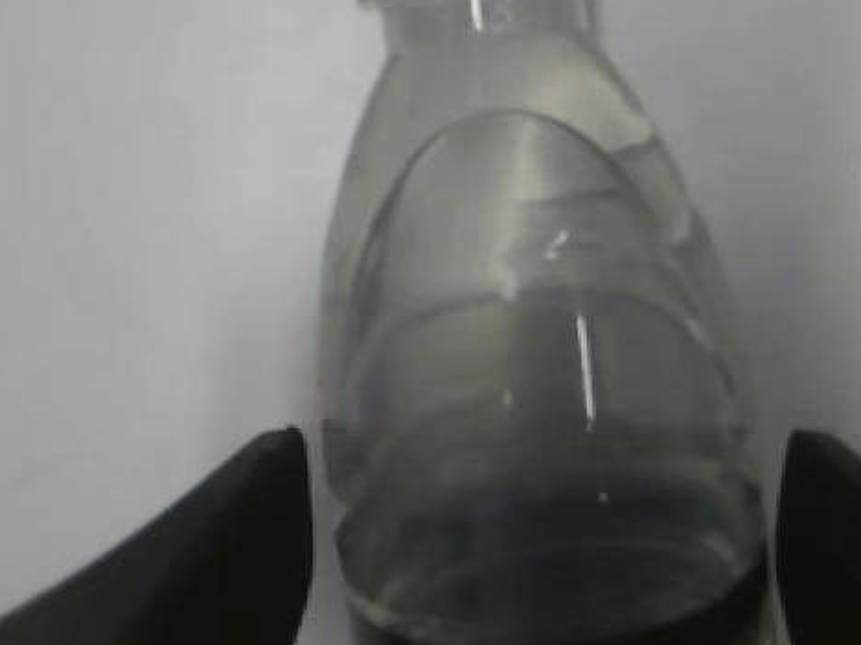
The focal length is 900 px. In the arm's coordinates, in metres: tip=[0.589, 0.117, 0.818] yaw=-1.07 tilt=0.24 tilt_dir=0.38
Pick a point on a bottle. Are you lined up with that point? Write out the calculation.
Bottle: pixel (536, 414)
Spot straight below the gripper: (534, 442)
Gap right in the image ≈ 0.000 m
Gap up in the image ≈ 0.004 m
Image right, in the arm's axes = (cos(yaw), sin(yaw)) = (cos(-1.07), sin(-1.07)) = (0.480, -0.877)
Image up, in the arm's axes = (-sin(yaw), cos(yaw)) = (0.877, 0.480)
Move = gap right * image right + gap up * image up = 0.000 * (0.480, -0.877) + 0.004 * (0.877, 0.480) = (0.004, 0.002) m
Goal = tip + move = (0.589, 0.117) + (0.004, 0.002) = (0.593, 0.119) m
Distance to move = sqrt(0.004^2 + 0.002^2) = 0.004 m
Lined up (within 0.02 m)? 0.004 < 0.02, so yes
